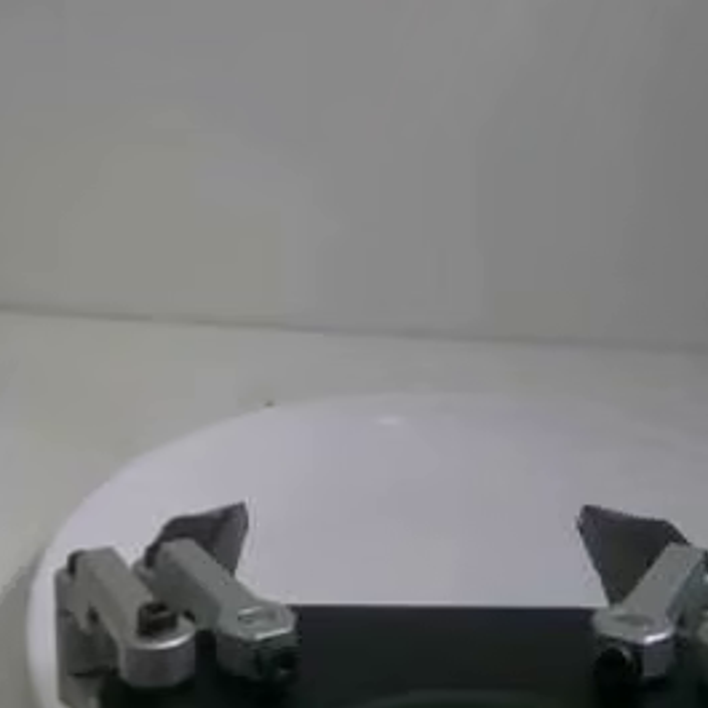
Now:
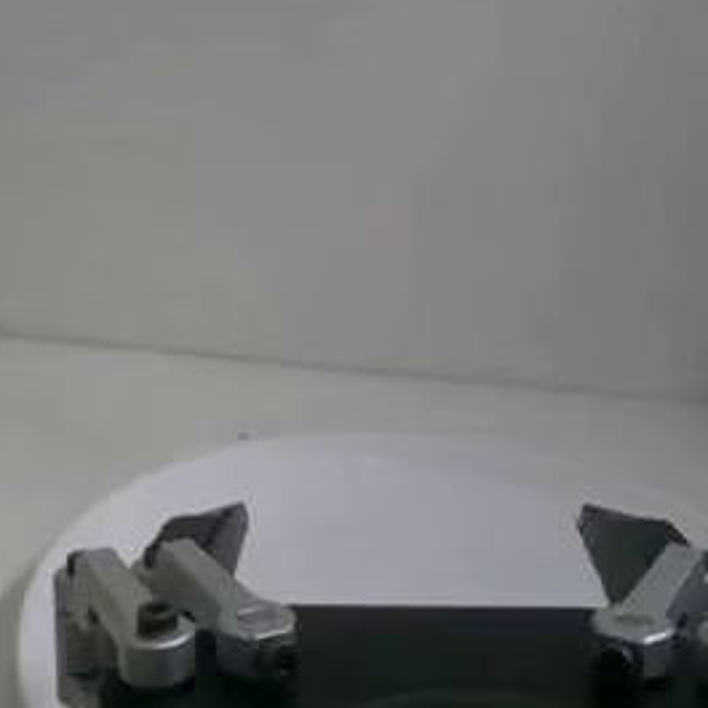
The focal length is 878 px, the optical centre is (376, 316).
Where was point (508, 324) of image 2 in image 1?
[543, 280]
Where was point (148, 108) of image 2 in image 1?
[160, 72]
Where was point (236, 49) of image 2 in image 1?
[247, 6]
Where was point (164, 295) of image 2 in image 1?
[187, 265]
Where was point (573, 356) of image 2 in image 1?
[611, 311]
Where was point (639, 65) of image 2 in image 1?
out of view
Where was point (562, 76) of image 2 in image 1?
[589, 15]
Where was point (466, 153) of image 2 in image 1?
[491, 103]
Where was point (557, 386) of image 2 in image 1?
[595, 342]
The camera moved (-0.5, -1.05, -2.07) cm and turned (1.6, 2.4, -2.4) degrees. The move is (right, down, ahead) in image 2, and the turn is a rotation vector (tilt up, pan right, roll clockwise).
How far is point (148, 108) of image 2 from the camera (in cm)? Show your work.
Match in image 1: (160, 72)
Lens distortion: small
Corrected for the turn = (160, 72) rotated by (-1.6, -2.4, 2.4) degrees = (132, 86)
Shift in y = 86 - 108 = -22 px
Pixels from centre = 86 - 316 = -230 px
Depth = (focal length * move down - pixels from centre * move ahead) / shift = (878 * (-1.05) - (-230) * (-2.07)) / (-22) = (-921.9 - 476.1) / (-22) = -1398 / (-22) = 63.5 cm
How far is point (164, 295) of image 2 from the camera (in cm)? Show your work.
Match in image 1: (187, 265)
Lens distortion: small
Corrected for the turn = (187, 265) rotated by (-1.6, -2.4, 2.4) degrees = (150, 280)
Shift in y = 280 - 295 = -15 px
Pixels from centre = 280 - 316 = -36 px
Depth = (focal length * move down - pixels from centre * move ahead) / shift = (878 * (-1.05) - (-36) * (-2.07)) / (-15) = (-921.9 - 74.52) / (-15) = -996.42 / (-15) = 66.4 cm
